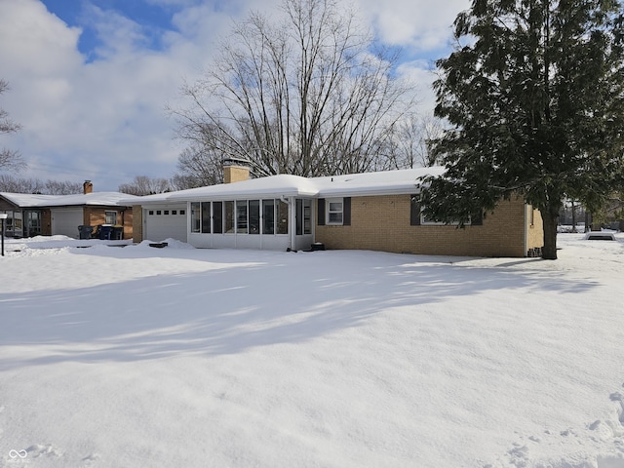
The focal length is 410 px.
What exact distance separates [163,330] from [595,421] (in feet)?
15.9

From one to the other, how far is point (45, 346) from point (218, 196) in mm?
12933

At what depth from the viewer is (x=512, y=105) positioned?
1128 centimetres

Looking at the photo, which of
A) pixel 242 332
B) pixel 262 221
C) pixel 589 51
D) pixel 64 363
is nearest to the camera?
pixel 64 363

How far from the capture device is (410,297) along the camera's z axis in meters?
6.79

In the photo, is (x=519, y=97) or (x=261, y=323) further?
(x=519, y=97)

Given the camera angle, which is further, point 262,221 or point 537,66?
point 262,221

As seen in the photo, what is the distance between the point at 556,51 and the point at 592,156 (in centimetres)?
286

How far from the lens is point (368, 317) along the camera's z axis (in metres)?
5.71

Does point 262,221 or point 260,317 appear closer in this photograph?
point 260,317

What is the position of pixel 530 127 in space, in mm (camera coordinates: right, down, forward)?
(5983, -2918, 11203)

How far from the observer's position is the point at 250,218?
1705 centimetres

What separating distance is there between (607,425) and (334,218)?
13.5 meters

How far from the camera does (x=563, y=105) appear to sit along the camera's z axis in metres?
10.7

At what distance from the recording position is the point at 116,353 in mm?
4668

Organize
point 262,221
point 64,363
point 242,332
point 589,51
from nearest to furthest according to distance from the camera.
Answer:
point 64,363 < point 242,332 < point 589,51 < point 262,221

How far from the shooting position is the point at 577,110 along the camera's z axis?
10523mm

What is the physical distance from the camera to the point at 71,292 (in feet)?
26.6

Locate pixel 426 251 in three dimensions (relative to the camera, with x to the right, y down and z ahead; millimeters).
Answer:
(4038, 601, 14445)

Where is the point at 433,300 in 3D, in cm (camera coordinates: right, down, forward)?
(193, 106, 651)

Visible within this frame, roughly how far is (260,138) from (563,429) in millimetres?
31567

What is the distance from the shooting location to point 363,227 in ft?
51.3

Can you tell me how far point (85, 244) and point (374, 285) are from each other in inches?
773
